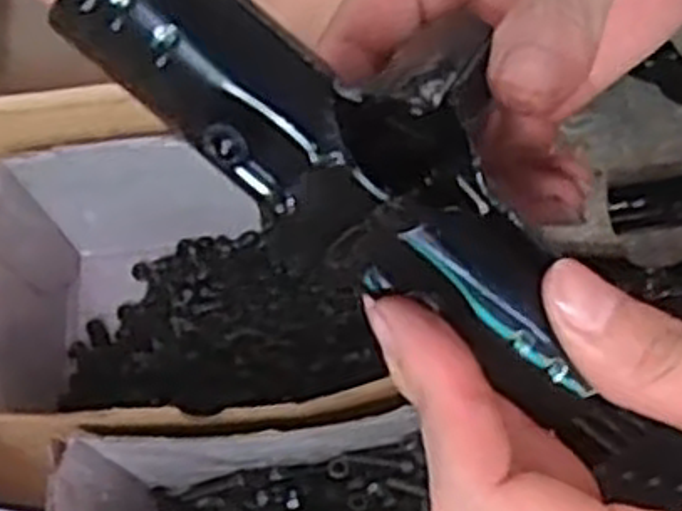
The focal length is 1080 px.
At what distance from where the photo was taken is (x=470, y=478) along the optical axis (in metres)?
0.197

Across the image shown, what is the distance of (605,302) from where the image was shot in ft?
0.713

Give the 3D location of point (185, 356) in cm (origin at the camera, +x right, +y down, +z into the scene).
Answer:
(-7.9, 5.4, 59.5)

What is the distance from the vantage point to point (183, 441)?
489 millimetres

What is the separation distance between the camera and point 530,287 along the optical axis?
0.223 metres

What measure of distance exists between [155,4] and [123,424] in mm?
306

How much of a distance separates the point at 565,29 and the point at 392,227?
2.84 inches

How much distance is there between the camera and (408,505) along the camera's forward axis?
0.520 m

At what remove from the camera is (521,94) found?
239mm

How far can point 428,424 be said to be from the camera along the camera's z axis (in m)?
0.205

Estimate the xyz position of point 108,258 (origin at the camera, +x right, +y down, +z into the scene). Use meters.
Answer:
(-0.125, 0.004, 0.636)

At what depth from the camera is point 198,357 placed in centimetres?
59.1

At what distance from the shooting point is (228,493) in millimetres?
557

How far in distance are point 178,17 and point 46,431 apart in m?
0.318

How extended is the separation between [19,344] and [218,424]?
0.498 feet

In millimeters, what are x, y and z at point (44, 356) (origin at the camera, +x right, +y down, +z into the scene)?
(-151, 54, 604)
